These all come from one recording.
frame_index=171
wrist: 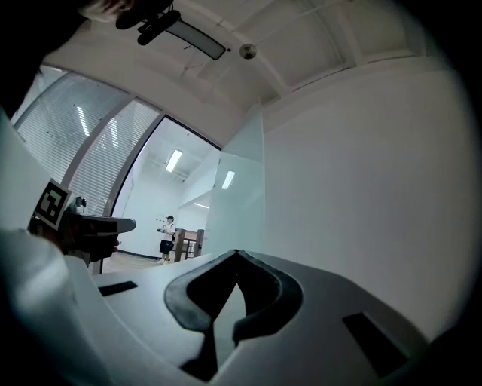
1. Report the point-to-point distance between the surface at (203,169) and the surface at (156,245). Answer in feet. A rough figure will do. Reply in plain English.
The distance from the surface at (203,169) to the surface at (156,245) is 11 feet.
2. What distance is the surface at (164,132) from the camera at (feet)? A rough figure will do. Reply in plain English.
The camera sees the surface at (164,132) at a depth of 9 feet.
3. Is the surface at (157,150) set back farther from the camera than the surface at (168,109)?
Yes.
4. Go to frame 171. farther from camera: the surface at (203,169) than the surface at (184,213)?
No.
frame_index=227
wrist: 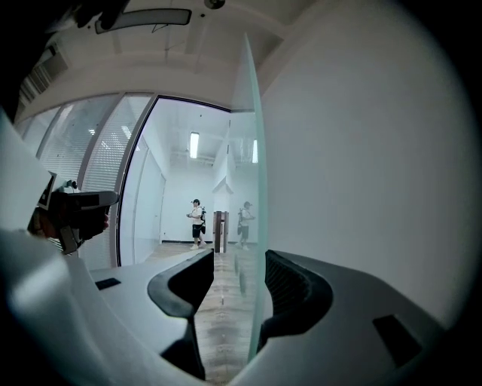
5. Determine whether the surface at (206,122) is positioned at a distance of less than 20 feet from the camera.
Yes.
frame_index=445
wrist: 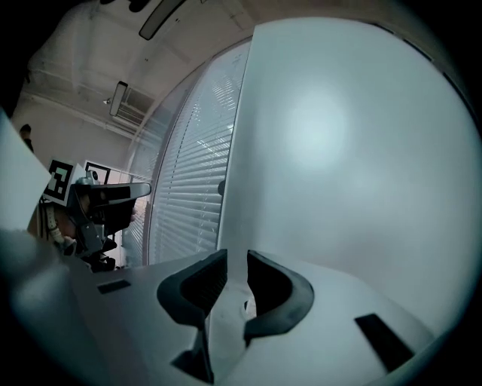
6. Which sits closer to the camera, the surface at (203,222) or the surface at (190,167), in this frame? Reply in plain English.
Looking at the surface at (203,222) and the surface at (190,167), the camera sits closer to the surface at (203,222).
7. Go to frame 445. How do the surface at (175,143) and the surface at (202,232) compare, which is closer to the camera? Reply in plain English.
Of the two, the surface at (175,143) and the surface at (202,232), the one nearest the camera is the surface at (202,232).
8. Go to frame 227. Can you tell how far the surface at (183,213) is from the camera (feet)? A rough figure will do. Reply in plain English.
Relative to the camera, the surface at (183,213) sits at a depth of 14 feet.
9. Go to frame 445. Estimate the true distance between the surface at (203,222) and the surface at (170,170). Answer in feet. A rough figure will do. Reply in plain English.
The vector from the surface at (203,222) to the surface at (170,170) has a length of 1 foot.
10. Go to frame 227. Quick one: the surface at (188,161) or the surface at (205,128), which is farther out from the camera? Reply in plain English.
Of the surface at (205,128) and the surface at (188,161), the camera is farther from the surface at (188,161).
